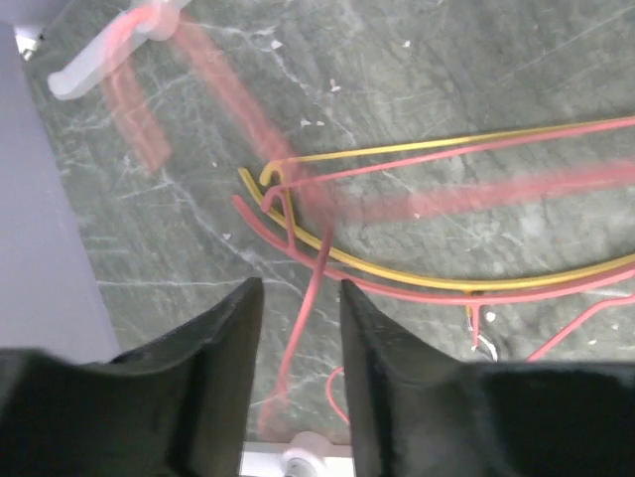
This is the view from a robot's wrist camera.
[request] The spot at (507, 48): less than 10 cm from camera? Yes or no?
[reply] no
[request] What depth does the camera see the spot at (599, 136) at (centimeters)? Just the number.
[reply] 25.5
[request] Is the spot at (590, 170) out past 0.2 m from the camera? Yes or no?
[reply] yes
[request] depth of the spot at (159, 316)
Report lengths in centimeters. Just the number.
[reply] 49.3
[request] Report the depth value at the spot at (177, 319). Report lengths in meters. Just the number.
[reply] 0.477
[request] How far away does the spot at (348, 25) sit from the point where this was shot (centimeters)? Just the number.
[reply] 32.1
